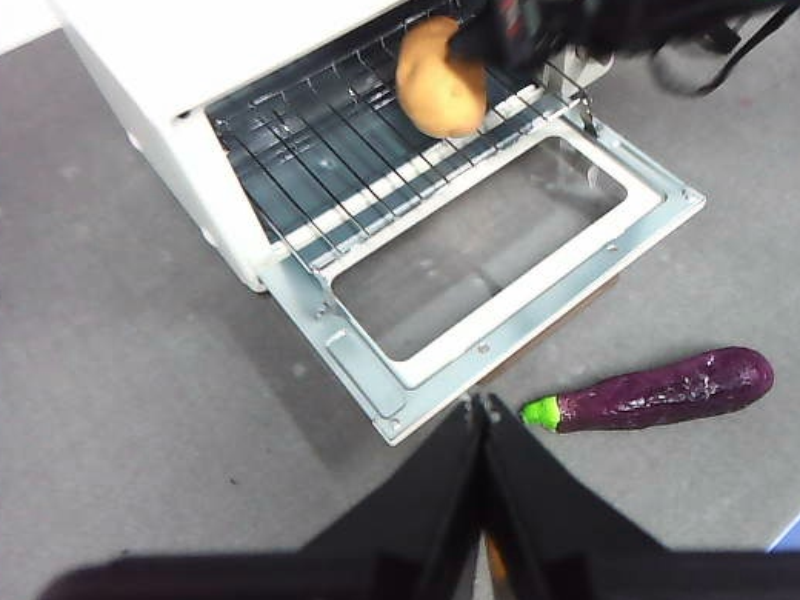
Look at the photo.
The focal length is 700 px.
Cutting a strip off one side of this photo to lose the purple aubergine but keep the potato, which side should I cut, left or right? right
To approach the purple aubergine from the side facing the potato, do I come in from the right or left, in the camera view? left
